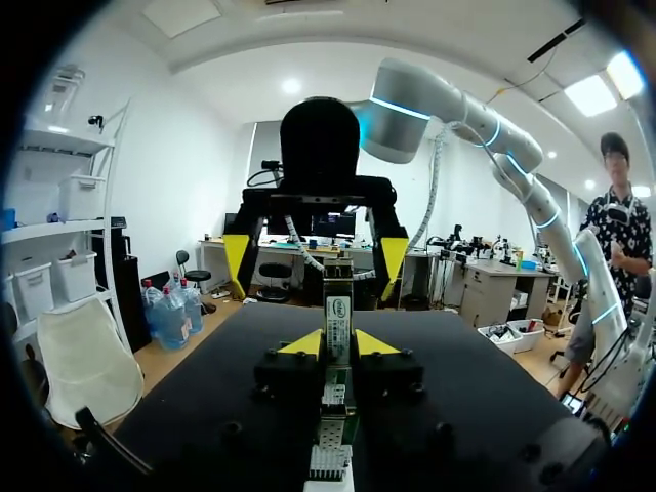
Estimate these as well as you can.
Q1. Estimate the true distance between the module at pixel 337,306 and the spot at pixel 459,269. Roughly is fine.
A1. 233 centimetres

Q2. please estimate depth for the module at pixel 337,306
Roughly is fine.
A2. 10 centimetres

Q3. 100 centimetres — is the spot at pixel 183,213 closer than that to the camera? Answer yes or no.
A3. no

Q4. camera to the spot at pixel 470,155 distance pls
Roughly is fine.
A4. 266 centimetres

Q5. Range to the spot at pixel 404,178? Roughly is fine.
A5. 293 centimetres

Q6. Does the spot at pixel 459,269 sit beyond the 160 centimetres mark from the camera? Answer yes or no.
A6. yes

